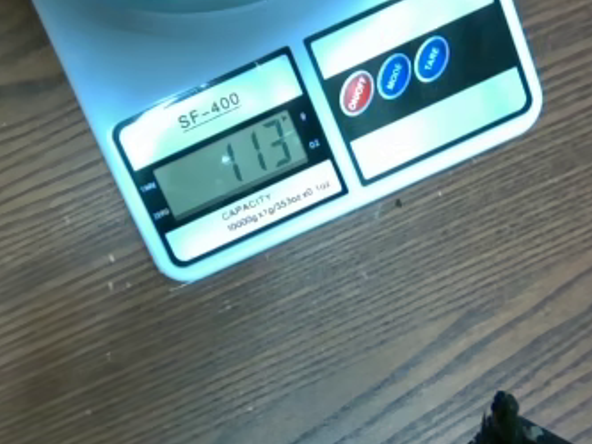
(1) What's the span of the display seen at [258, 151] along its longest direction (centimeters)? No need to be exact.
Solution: 5
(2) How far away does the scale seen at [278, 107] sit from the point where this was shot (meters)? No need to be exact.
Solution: 0.20
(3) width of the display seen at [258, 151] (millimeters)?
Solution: 19
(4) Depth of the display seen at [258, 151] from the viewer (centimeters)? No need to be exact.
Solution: 21
